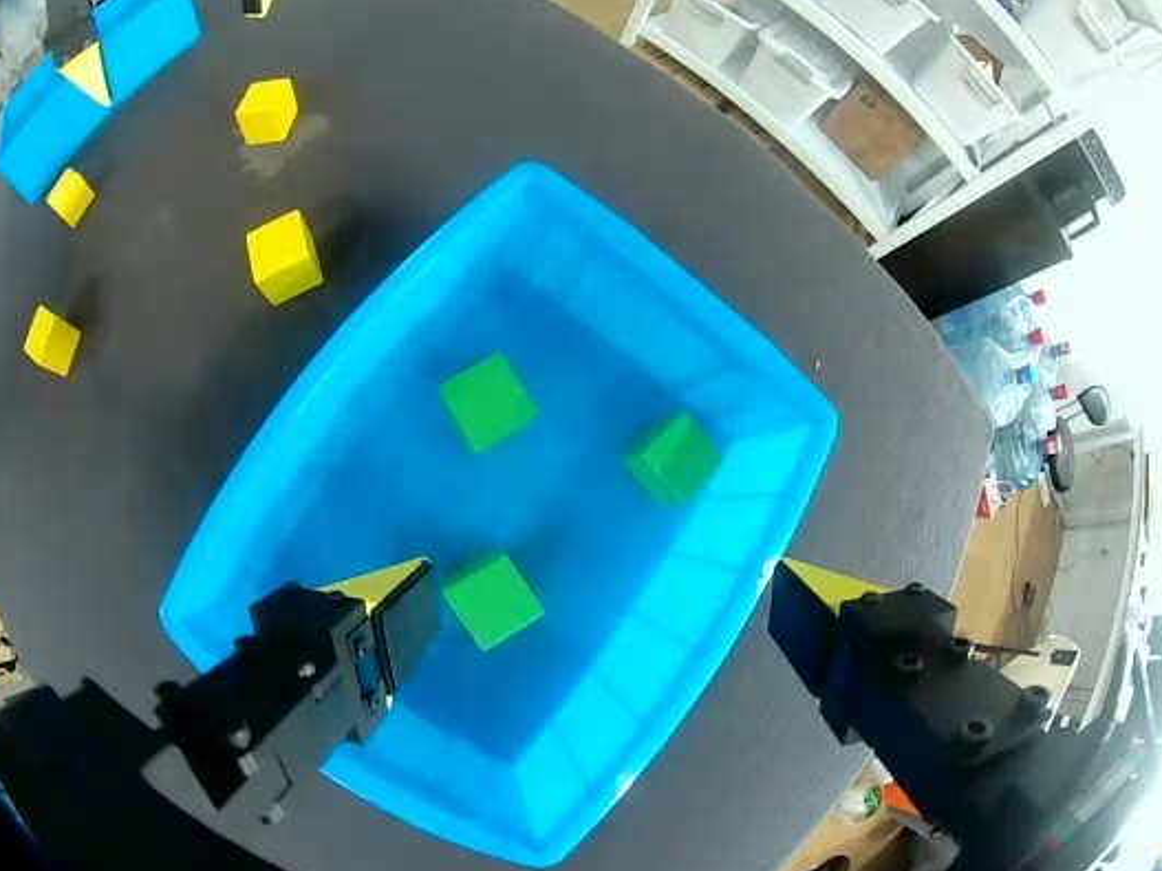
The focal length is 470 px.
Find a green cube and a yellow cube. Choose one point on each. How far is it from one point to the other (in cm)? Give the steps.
Green cube: pixel (486, 398), depth ~ 17.3 cm
Yellow cube: pixel (285, 265), depth ~ 16.2 cm
Offset across the image ~ 11.6 cm
Depth offset = 17.3 - 16.2 = 1.1 cm
Total distance = sqrt(offset across the image**2 + depth offset**2) = sqrt(11.6**2 + 1.1**2) = 11.7 cm
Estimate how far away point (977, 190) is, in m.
0.911
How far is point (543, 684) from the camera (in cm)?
18.2
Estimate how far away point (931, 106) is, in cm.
86.3
